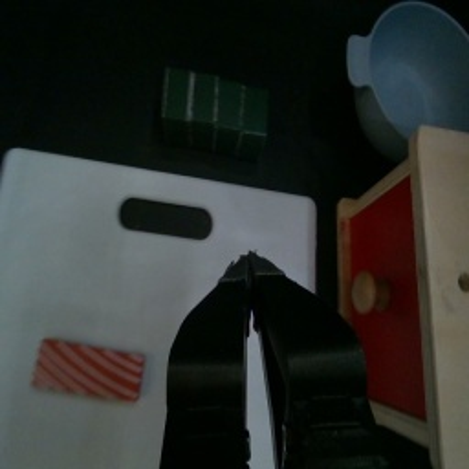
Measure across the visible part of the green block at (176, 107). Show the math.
Actual size ≈ 2.0 cm
Edges: (162, 107), (187, 107)
Size in pixels = 187 − 162 = 25 px
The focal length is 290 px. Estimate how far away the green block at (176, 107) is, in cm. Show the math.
Distance from the camera = focal length × actual size / size in pixels = 290 × 2.0 / 25 = 23.2 cm
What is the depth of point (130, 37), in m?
0.275
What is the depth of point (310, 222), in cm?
26.2
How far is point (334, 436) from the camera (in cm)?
6.7
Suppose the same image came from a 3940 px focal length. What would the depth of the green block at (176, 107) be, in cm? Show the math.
Distance from the camera = focal length × actual size / size in pixels = 3940 × 2.0 / 25 = 315.2 cm
